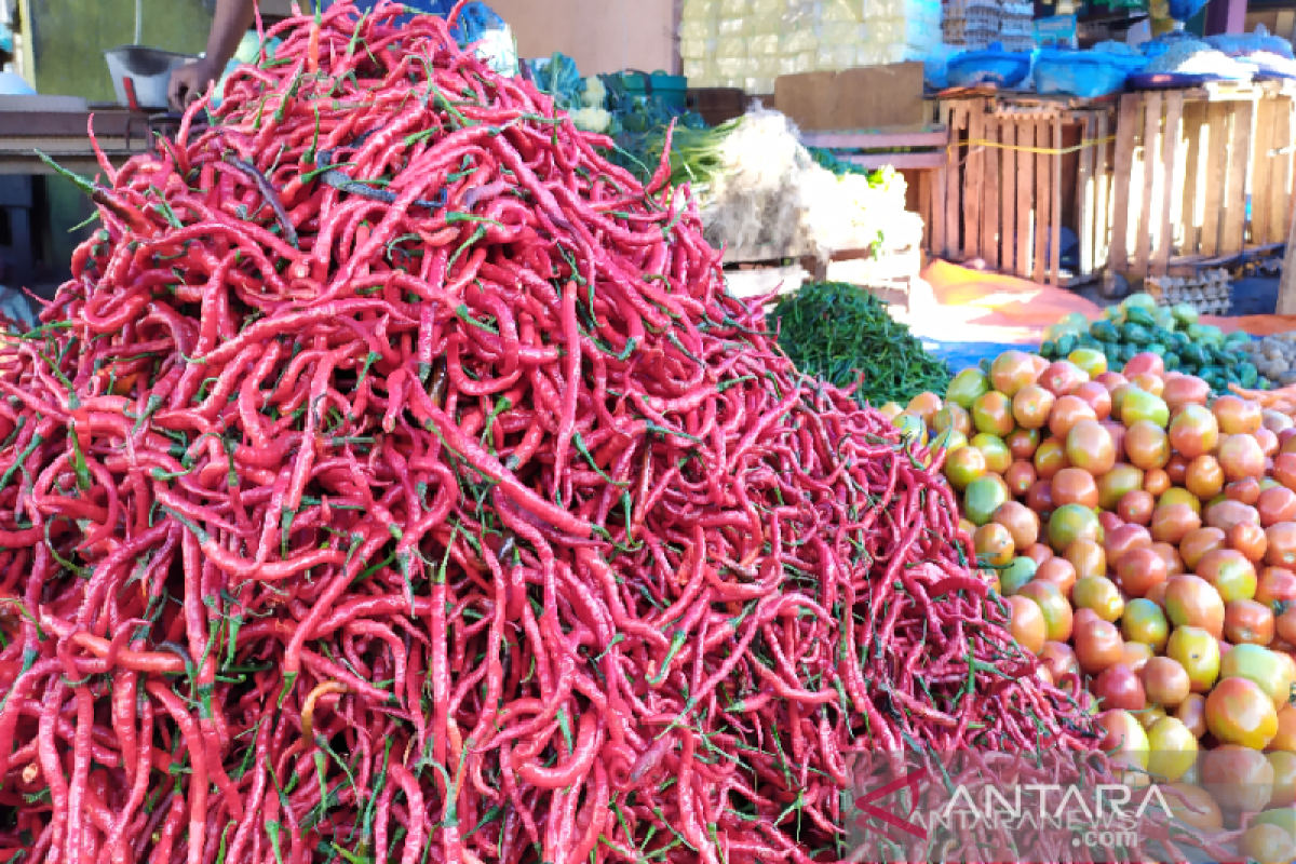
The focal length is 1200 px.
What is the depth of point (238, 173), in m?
1.35
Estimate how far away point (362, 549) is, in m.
1.29
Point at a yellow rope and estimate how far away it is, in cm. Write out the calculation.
Location: (1035, 148)
Opposite edges: (946, 147), (1115, 138)
Size in pixels = √((1115 − 946)² + (147 − 138)²) = 169 px
Actual size ≈ 50.9 cm
Distance from the camera = focal length × actual size / size in pixels = 1200 × 50.9 / 169 = 361.4 cm
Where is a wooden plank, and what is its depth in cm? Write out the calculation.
Location: (1147, 180)
Opposite edges: (1141, 274), (1153, 91)
Size in pixels = √((1153 − 1141)² + (274 − 91)²) = 183 px
Actual size ≈ 53.6 cm
Distance from the camera = focal length × actual size / size in pixels = 1200 × 53.6 / 183 = 351.5 cm
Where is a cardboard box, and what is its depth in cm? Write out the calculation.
Location: (853, 97)
Opposite edges: (773, 102), (921, 93)
Size in pixels = √((921 − 773)² + (102 − 93)²) = 148 px
Actual size ≈ 49.5 cm
Distance from the camera = focal length × actual size / size in pixels = 1200 × 49.5 / 148 = 401.4 cm
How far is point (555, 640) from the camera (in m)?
1.30
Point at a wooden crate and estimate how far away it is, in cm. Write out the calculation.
Location: (1020, 184)
Opposite edges: (964, 260), (1081, 99)
Size in pixels = √((1081 − 964)² + (260 − 99)²) = 199 px
Actual size ≈ 61.5 cm
Distance from the camera = focal length × actual size / size in pixels = 1200 × 61.5 / 199 = 370.9 cm
